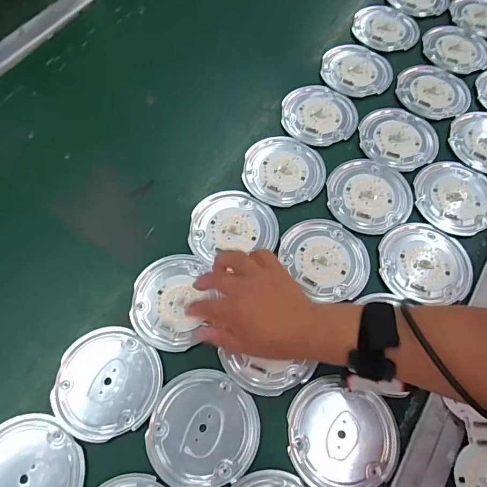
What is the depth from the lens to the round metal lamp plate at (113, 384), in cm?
41.0
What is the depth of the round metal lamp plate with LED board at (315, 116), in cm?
55.6
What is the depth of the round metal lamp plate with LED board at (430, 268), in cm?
47.2
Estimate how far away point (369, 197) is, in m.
0.505
